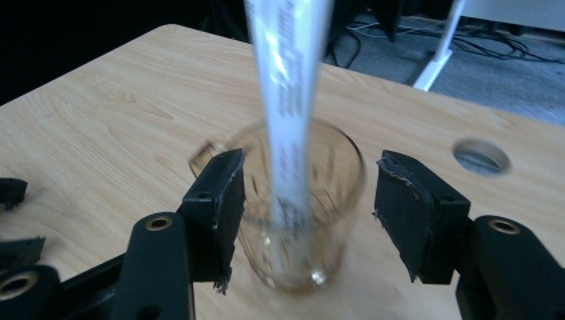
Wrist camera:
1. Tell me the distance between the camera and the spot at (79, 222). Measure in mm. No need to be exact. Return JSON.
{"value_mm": 264}
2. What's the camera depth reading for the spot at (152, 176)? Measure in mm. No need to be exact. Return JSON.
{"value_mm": 293}
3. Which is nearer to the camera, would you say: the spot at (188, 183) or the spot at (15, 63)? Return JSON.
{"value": "spot at (188, 183)"}
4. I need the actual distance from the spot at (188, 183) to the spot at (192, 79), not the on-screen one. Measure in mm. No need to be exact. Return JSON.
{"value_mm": 190}
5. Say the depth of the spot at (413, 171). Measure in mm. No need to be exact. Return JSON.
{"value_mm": 84}
